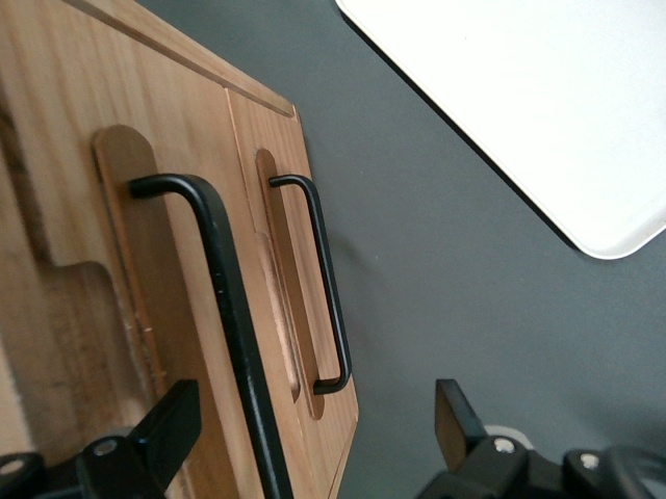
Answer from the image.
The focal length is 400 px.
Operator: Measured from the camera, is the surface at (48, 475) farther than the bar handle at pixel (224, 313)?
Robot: no
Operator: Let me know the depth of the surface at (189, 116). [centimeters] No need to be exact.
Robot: 21 cm
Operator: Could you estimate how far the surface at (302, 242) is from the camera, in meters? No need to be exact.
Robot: 0.34 m
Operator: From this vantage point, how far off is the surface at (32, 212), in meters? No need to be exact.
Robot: 0.12 m
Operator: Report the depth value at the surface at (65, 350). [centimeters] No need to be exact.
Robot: 12 cm
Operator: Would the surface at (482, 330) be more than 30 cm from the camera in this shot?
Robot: yes
